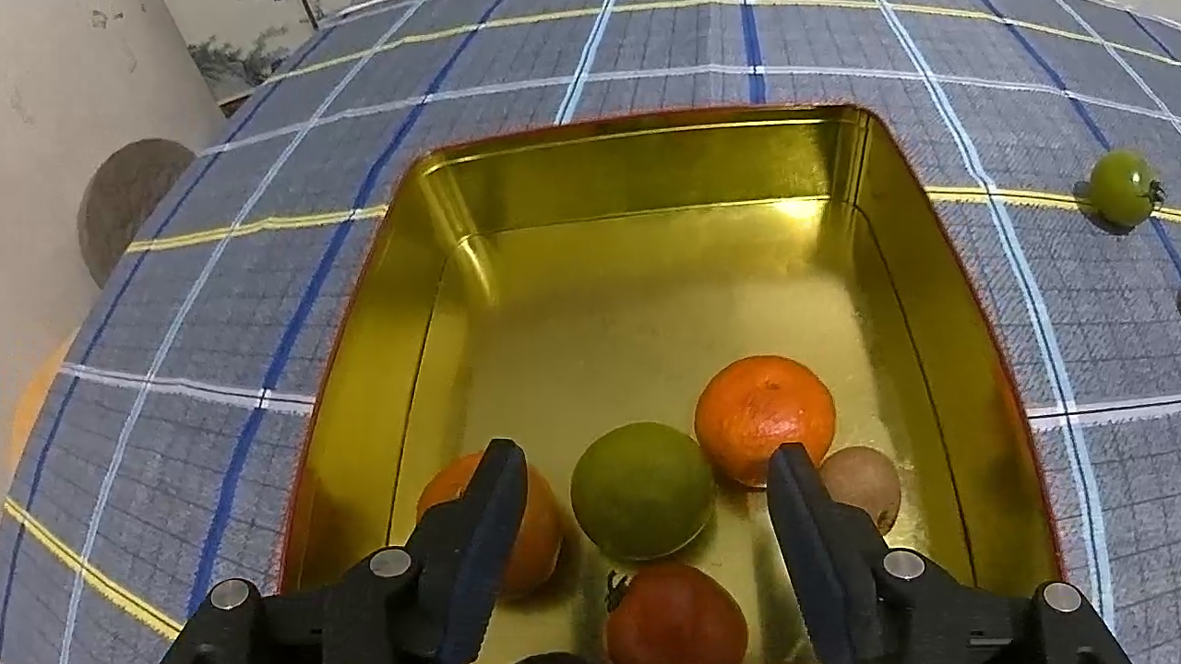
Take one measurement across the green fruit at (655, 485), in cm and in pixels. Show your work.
True size ≈ 3.7 cm
Edges: (578, 524), (707, 460)
Size in pixels = √((707 - 578)² + (524 - 460)²) = 144 px
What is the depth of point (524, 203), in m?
0.22
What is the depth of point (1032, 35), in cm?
32.0
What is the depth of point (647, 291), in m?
0.21
